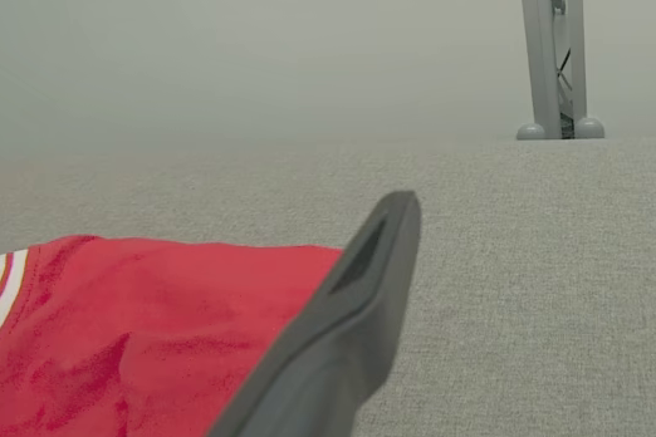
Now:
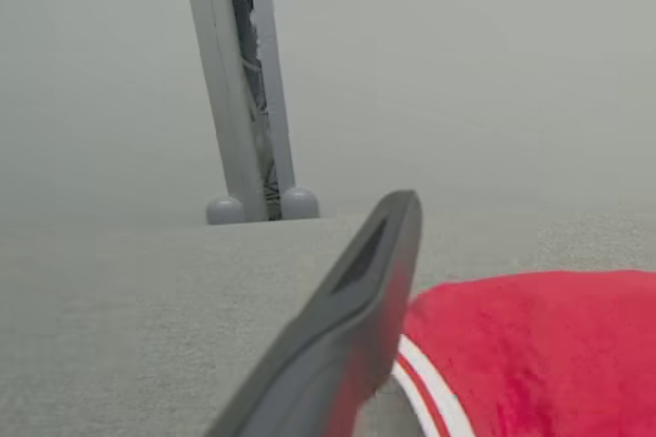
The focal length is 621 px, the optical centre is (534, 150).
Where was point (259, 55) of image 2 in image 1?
[565, 4]
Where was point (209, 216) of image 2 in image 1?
[518, 137]
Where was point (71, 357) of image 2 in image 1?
[514, 223]
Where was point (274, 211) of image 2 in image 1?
[567, 135]
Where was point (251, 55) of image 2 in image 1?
[559, 4]
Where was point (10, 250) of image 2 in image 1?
[437, 152]
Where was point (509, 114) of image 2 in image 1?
out of view
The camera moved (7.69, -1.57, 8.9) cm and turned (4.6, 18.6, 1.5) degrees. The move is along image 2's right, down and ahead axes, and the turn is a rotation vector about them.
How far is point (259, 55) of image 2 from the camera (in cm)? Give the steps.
Same point in image 1: (565, 4)
Lens distortion: small
Corrected for the turn = (565, 4) rotated by (-4.6, -18.6, -1.5) degrees = (357, 54)
Shift in x = 357 − 259 = 98 px
Pixels from centre = 357 − 534 = -177 px
Depth = (focal length × move right − pixels from centre × move ahead) ÷ shift = (621 × 7.69 − (-177) × 8.9) ÷ 98 = (4775.49 − (-1575.3)) ÷ 98 = 6350.79 ÷ 98 = 64.8 cm
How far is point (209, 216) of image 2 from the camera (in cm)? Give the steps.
Same point in image 1: (518, 137)
Lens distortion: small
Corrected for the turn = (518, 137) rotated by (-4.6, -18.6, -1.5) degrees = (307, 191)
Shift in x = 307 − 209 = 98 px
Pixels from centre = 307 − 534 = -227 px
Depth = (focal length × move right − pixels from centre × move ahead) ÷ shift = (621 × 7.69 − (-227) × 8.9) ÷ 98 = (4775.49 − (-2020.3)) ÷ 98 = 6795.79 ÷ 98 = 69.3 cm
